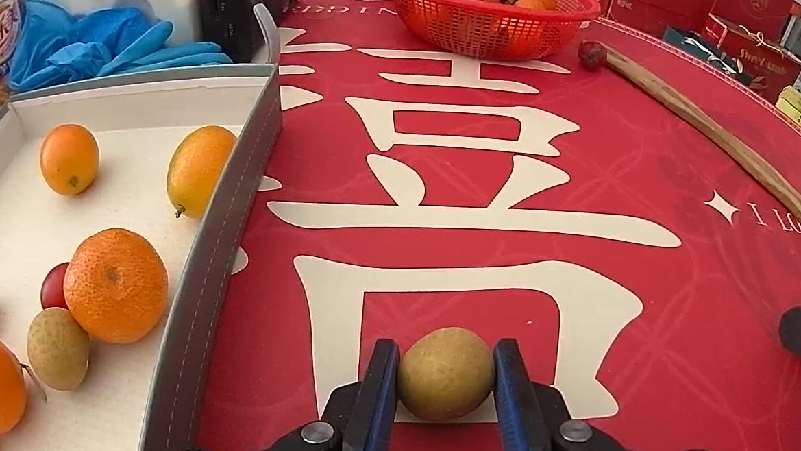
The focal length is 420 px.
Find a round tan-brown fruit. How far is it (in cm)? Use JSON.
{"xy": [445, 377], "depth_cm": 10.2}
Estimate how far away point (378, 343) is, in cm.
11.5
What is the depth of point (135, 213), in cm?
15.0
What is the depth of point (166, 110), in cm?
18.3
